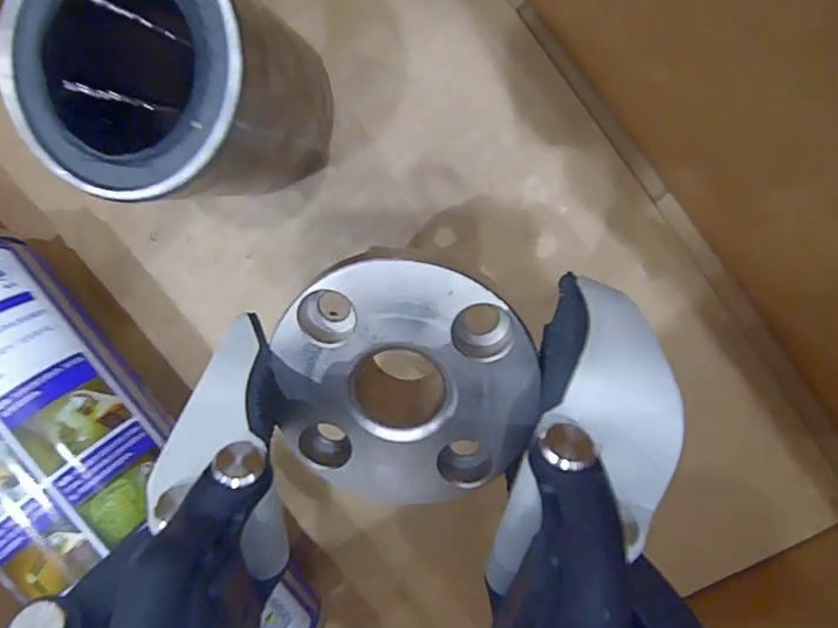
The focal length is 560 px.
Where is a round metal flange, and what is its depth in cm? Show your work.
Location: (371, 380)
Edges: (285, 395), (538, 360)
Apparent span = sqrt((538 - 285)^2 + (395 - 360)^2) = 255 px
True span ≈ 4.9 cm
Depth = focal length * true span / apparent span = 560 * 4.9 / 255 = 10.8 cm
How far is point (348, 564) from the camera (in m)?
0.200
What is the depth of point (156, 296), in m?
0.193
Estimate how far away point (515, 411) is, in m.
0.105
